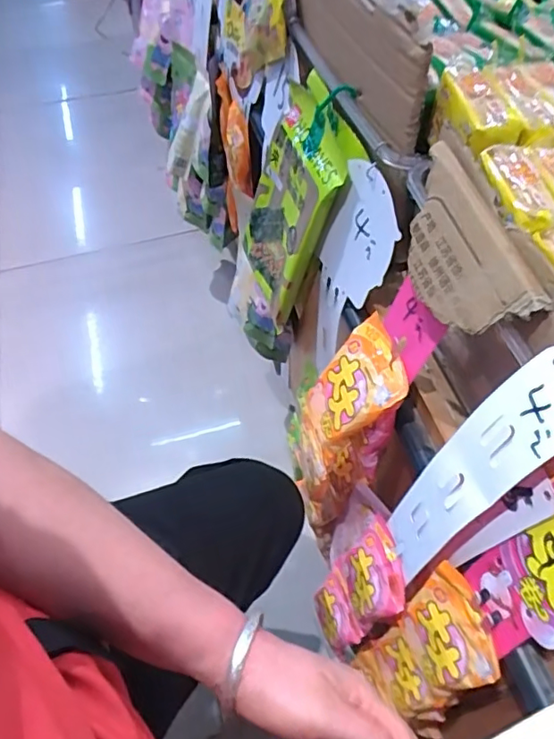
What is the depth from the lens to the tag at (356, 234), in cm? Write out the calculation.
Edges: (379, 170), (340, 294)
Real span across the view ≈ 11.8 cm
Span in pixels = sqrt((379 - 340)^2 + (294 - 170)^2) = 130 px
Focal length ≈ 560 px
Depth = focal length * real span / span in pixels = 560 * 11.8 / 130 = 50.8 cm
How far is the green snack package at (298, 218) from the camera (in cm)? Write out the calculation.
Edges: (315, 71), (277, 332)
Real span across the view ≈ 27.8 cm
Span in pixels = sqrt((315 - 277)^2 + (332 - 71)^2) = 264 px
Depth = focal length * real span / span in pixels = 560 * 27.8 / 264 = 59.0 cm
